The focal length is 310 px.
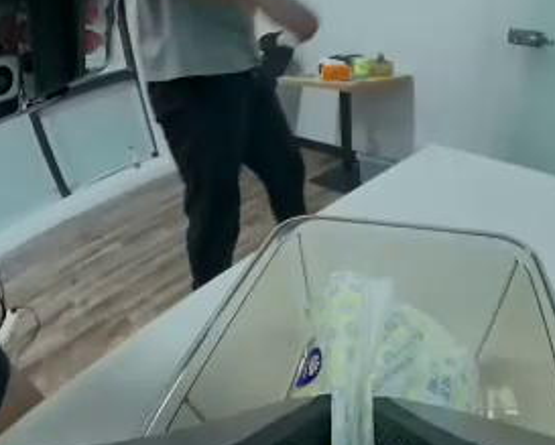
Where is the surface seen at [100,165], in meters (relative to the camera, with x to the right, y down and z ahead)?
(-1.720, -0.554, 2.914)

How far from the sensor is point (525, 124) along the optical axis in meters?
1.318

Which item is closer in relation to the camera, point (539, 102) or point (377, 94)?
point (539, 102)

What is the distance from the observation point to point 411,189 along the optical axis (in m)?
0.407

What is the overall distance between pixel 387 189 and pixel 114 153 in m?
3.146

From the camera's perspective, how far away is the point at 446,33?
1.476m

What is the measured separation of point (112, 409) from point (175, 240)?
6.202ft

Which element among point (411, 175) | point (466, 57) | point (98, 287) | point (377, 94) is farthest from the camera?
point (377, 94)

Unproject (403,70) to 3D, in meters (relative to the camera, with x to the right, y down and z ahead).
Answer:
(0.790, -1.035, 1.821)

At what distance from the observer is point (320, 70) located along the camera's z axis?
1.730m

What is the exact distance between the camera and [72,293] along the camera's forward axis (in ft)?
5.789

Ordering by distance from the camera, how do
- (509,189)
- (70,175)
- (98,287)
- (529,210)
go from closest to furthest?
(529,210) → (509,189) → (98,287) → (70,175)

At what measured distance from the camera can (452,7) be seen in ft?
4.504

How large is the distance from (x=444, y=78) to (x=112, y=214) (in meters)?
2.643

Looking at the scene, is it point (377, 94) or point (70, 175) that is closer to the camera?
point (377, 94)

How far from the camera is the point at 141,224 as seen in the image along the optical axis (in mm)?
2284

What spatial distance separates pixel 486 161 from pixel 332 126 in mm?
2300

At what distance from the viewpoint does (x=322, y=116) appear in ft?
8.771

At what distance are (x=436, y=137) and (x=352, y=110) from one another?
28.79 inches

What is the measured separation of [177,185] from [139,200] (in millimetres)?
349

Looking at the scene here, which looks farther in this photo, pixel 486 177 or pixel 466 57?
pixel 466 57

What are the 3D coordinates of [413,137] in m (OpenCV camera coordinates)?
(0.928, -0.618, 1.974)

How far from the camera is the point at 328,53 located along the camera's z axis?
88.82 inches
